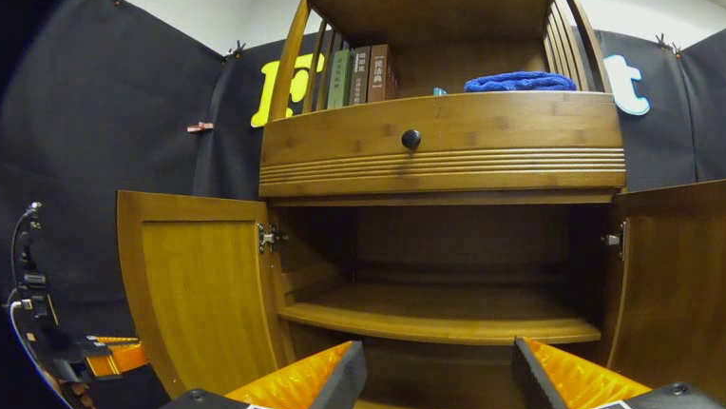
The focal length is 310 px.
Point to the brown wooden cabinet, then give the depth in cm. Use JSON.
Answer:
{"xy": [443, 143], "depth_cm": 37.7}

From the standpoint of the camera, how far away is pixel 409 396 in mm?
581

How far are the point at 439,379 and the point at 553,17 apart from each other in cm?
107.8

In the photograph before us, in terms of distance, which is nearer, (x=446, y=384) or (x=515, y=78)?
(x=515, y=78)

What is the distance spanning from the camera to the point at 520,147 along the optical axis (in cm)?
33.5

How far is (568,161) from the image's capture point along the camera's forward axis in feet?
1.006

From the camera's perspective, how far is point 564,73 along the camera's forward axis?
0.510 meters

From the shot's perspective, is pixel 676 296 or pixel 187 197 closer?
pixel 676 296

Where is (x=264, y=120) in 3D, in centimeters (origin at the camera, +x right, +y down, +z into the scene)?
(-35.3, -32.2, 98.8)

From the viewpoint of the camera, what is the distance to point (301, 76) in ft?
3.187

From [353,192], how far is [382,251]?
16.62 inches

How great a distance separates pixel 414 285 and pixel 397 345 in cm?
26.1

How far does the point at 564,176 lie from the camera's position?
307mm

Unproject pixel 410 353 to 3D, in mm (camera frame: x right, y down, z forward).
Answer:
(116, 485, 775)

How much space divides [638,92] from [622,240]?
0.908 metres

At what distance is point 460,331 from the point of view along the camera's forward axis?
404mm

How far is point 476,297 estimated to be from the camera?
57.2cm

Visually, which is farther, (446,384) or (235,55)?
(235,55)
